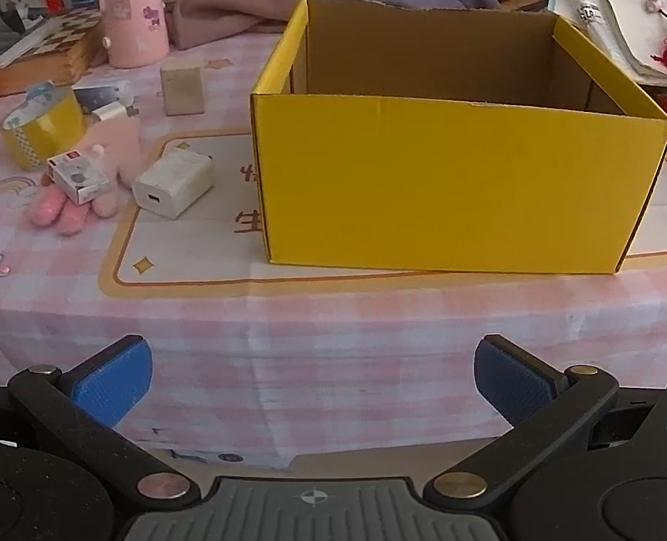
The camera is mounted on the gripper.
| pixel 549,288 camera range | 30.5 centimeters. |
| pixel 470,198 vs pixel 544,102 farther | Pixel 544,102. |
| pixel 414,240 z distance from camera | 30.0 centimeters. |
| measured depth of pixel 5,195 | 37.8 centimeters. |
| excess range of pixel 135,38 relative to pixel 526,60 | 12.5 centimeters. |
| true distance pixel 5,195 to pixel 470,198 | 38.4 centimeters. |
